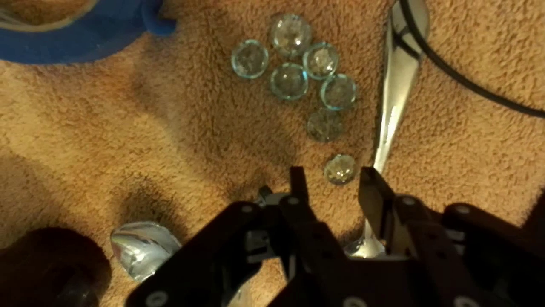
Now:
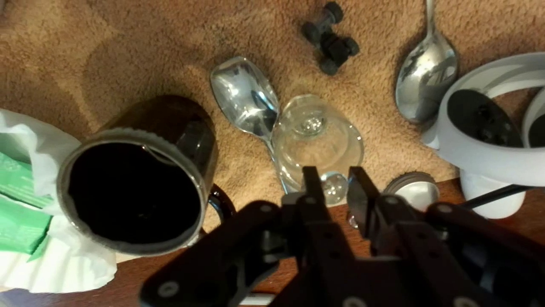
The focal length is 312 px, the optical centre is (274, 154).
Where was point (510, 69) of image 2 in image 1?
hidden
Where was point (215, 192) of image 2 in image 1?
out of view
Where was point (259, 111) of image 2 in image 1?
hidden
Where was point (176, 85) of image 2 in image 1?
[75, 222]
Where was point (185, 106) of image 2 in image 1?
[73, 257]
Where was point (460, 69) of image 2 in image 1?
hidden
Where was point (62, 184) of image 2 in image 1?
out of view
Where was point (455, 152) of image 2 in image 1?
out of view
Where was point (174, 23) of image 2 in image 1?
[88, 161]
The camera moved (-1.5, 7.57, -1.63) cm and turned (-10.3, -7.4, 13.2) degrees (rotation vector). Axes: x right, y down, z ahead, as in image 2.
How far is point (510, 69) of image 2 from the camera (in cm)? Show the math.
Match in image 1: hidden, so can't triangulate
Depth ≈ 20.9 cm
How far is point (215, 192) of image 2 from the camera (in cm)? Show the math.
Match in image 1: out of view, so can't triangulate
Depth ≈ 22.0 cm
